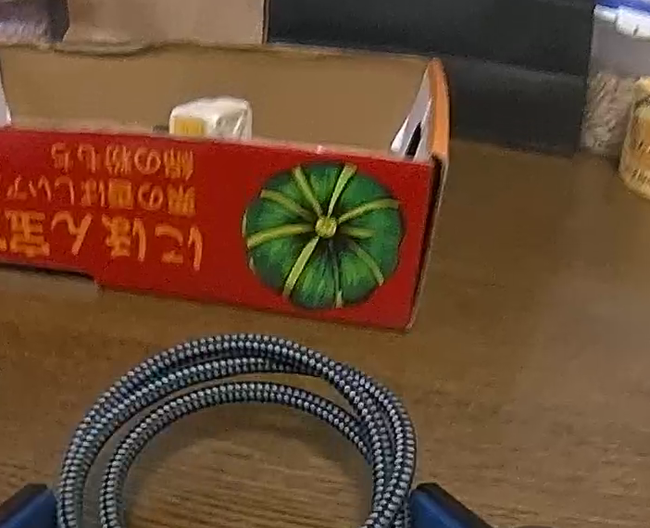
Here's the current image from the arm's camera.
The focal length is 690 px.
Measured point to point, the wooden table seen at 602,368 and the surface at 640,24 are 33.9 centimeters apart.
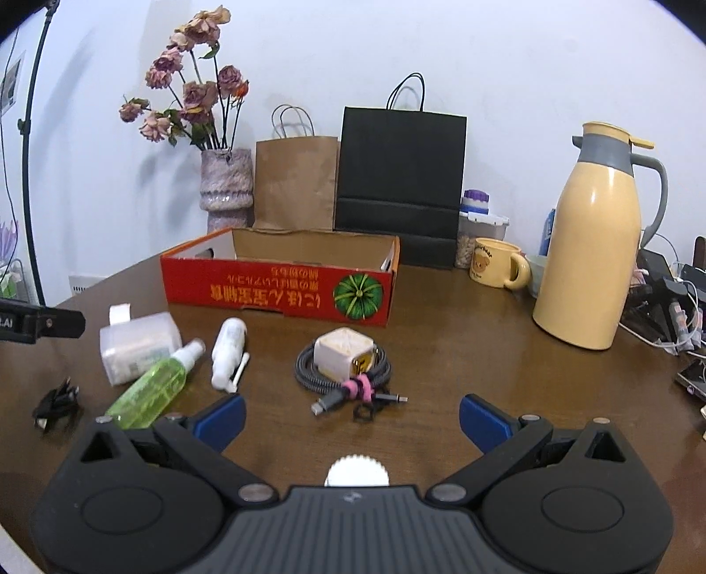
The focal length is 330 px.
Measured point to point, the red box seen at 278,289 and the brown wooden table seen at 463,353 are 23.3 centimeters apart.
